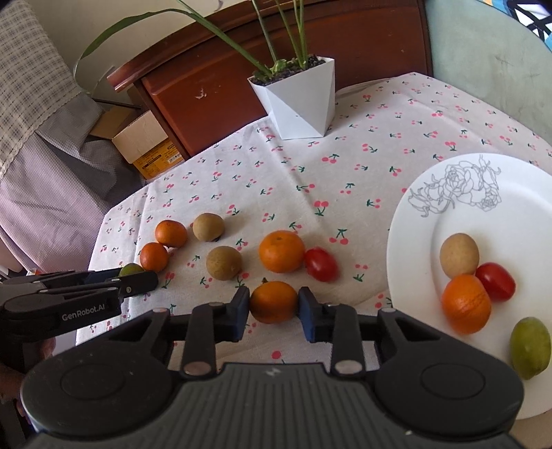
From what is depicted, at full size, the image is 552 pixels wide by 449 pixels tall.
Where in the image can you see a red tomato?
(496, 280)

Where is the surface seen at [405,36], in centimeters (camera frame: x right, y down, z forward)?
(20.8, -30.7, 27.4)

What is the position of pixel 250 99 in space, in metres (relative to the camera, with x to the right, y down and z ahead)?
(-0.031, -0.185, 0.325)

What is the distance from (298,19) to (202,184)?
0.745 ft

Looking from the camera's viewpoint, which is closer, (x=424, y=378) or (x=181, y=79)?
(x=424, y=378)

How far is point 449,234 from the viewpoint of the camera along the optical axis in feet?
0.492

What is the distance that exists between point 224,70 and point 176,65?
65 millimetres

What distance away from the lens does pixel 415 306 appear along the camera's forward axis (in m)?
0.127

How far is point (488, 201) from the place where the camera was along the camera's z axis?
148 millimetres

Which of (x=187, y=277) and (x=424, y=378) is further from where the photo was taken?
(x=187, y=277)

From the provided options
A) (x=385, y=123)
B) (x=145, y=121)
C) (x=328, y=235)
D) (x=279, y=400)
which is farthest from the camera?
(x=145, y=121)

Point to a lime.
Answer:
(530, 347)

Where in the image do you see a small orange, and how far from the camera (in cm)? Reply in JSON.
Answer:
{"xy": [273, 301], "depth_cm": 13.0}

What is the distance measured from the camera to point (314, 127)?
0.274 m

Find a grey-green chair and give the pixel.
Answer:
[490, 62]

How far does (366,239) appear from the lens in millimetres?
181

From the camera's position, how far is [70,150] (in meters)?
0.353

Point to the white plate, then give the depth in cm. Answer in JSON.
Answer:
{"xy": [483, 187], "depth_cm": 15.4}

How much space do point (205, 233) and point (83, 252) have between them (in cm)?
42.4

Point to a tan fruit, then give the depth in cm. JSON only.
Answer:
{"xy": [459, 255], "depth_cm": 11.9}

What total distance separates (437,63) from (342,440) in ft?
1.680

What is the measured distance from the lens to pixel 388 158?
223 mm

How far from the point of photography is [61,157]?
1.137 ft
